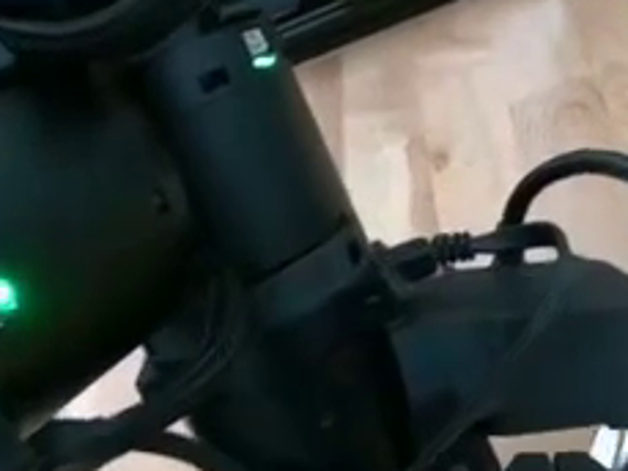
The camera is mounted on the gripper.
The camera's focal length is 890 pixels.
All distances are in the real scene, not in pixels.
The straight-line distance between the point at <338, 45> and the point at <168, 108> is four hundred twenty-eight millimetres.
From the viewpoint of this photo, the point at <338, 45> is five hundred seventy-six millimetres away.
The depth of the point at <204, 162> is one hundred sixty-two millimetres.
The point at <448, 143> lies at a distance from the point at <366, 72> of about one hundred five millimetres.
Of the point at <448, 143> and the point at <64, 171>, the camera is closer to the point at <64, 171>.
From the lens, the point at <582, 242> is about three hundred sixty-six millimetres away.
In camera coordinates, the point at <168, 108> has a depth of one hundred sixty-one millimetres.
